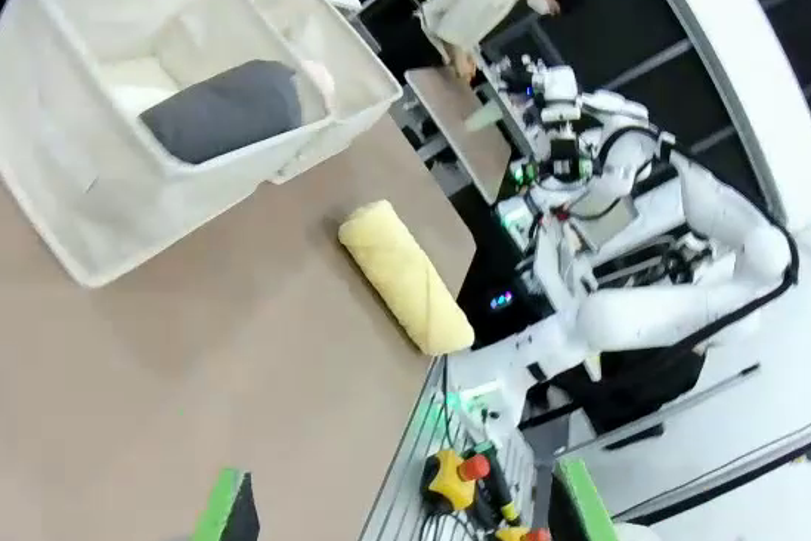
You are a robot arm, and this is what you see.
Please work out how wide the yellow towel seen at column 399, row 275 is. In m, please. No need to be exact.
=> 0.08 m.
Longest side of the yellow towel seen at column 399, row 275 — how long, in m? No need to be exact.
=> 0.22 m.
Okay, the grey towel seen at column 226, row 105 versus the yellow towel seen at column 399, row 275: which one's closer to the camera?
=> The grey towel.
